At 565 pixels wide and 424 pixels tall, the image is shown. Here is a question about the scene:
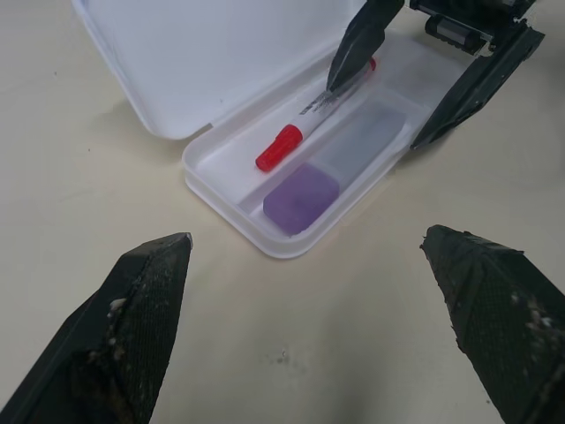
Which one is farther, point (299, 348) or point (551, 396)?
point (299, 348)

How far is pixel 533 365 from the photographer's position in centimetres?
6.1

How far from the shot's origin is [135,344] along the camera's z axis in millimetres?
65

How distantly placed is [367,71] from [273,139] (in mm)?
91

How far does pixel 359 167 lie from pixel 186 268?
0.455 feet

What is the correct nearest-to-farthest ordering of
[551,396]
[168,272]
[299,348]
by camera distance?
[551,396] → [168,272] → [299,348]

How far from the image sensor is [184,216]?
0.672 feet

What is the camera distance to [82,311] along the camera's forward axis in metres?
0.06

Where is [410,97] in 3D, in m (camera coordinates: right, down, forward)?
(0.089, -0.082, 0.244)

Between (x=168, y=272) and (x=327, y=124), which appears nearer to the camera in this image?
(x=168, y=272)

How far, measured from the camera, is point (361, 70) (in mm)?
246

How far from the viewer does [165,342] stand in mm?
80

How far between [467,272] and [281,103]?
0.621 ft

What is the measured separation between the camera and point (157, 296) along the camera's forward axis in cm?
7.5

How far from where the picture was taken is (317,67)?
0.794ft

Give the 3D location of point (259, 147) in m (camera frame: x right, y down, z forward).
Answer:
(-0.015, -0.043, 0.224)

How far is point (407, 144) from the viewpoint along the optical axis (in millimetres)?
210

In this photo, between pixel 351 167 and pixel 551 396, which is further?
pixel 351 167

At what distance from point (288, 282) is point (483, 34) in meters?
0.18

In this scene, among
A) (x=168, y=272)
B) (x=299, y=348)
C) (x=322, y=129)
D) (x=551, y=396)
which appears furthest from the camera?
(x=322, y=129)

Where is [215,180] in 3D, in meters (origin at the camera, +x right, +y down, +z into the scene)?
(-0.041, -0.020, 0.212)

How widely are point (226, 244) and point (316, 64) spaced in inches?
5.51

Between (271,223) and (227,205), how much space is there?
0.03 meters
